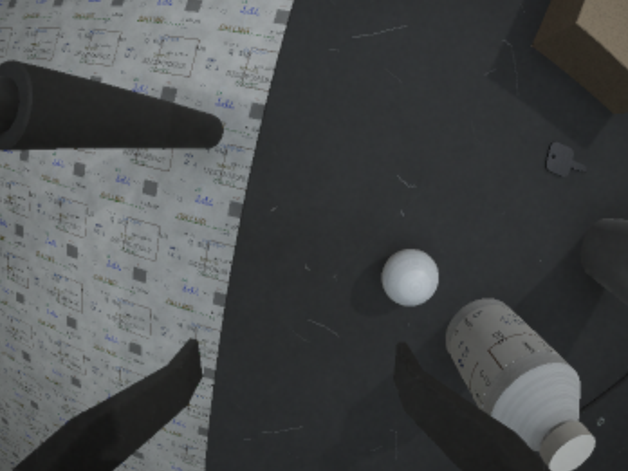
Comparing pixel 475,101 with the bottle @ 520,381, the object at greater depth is pixel 475,101.
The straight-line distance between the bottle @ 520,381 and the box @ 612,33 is 24.6 centimeters.
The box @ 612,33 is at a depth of 18.1 centimeters.
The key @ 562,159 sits 26.6 centimeters from the camera.
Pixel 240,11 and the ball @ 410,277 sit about 86.0 centimeters from each other.
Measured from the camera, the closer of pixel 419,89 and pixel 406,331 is pixel 419,89.
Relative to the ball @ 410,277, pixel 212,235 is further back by 69.9 centimeters.
